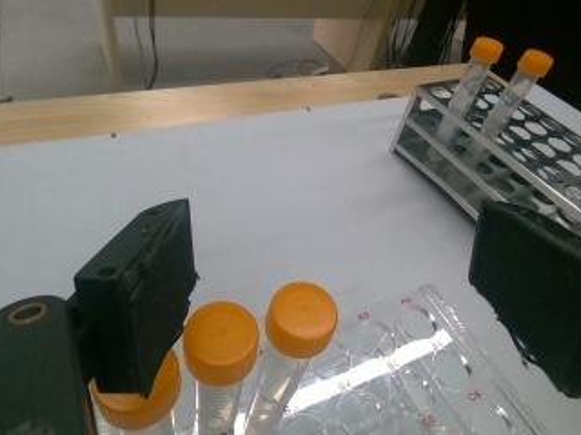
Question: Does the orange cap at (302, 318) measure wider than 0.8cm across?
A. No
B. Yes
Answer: B. Yes

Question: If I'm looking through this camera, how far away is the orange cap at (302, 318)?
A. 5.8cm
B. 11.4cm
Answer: B. 11.4cm

